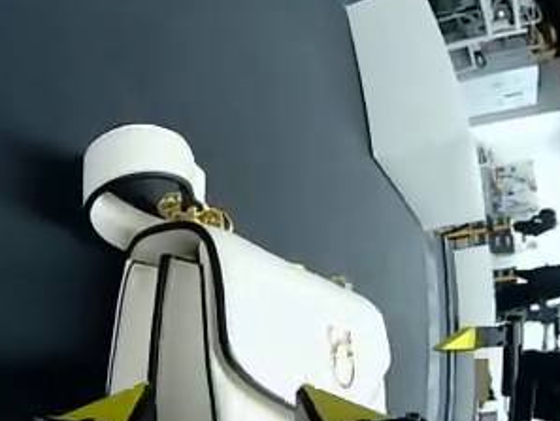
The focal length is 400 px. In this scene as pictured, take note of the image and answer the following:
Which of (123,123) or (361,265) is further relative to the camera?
(361,265)

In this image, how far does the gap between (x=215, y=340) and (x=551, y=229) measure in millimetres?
5111

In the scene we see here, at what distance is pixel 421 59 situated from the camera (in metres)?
0.564

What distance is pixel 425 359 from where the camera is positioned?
2.345ft

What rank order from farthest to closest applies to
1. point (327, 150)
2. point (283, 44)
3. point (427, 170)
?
1. point (427, 170)
2. point (327, 150)
3. point (283, 44)

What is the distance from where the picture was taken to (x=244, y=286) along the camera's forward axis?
0.142 meters

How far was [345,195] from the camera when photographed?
43.2 centimetres

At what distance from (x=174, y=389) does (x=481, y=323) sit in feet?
5.289

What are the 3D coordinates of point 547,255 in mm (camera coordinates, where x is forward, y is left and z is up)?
(4066, -3303, -446)

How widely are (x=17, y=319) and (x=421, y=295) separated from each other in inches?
28.97

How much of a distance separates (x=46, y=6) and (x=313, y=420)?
19.9cm

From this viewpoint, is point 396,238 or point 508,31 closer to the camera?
point 396,238

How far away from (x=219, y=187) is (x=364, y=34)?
1.715 ft

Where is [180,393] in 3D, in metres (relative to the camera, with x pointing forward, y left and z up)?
(0.121, 0.032, -0.061)

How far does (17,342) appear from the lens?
0.374 feet

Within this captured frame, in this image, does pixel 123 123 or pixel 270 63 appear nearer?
pixel 123 123

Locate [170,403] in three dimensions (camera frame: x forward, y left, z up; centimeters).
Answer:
(12.0, 3.6, -6.5)

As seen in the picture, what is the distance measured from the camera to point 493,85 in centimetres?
399.5

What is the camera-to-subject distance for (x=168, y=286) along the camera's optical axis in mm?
136

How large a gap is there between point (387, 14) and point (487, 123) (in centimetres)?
483.6

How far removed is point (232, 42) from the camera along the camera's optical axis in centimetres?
28.6

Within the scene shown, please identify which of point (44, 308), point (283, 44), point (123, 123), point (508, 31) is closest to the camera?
point (44, 308)

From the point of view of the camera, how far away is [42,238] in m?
0.133
